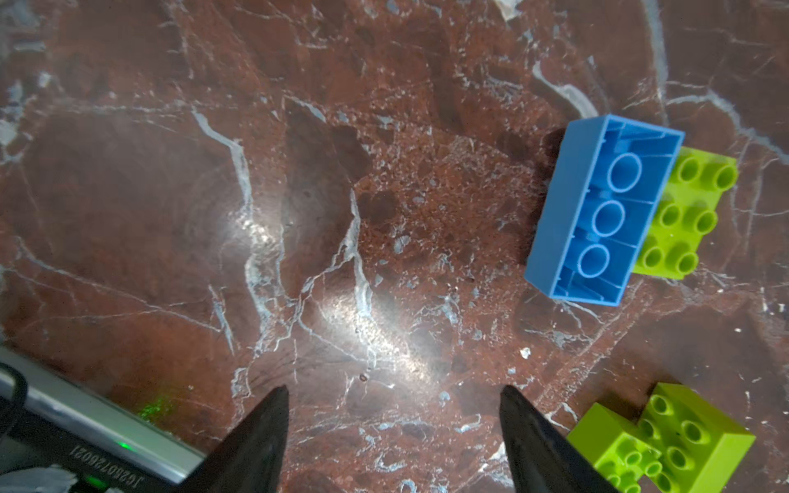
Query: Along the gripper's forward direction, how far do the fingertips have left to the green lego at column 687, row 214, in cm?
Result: 4.1 centimetres.
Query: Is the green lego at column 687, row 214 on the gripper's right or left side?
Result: Right.
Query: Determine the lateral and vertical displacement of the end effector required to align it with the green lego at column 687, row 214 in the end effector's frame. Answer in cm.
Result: Right by 11.9 centimetres; up by 4.9 centimetres.
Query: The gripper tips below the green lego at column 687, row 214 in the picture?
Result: Yes.
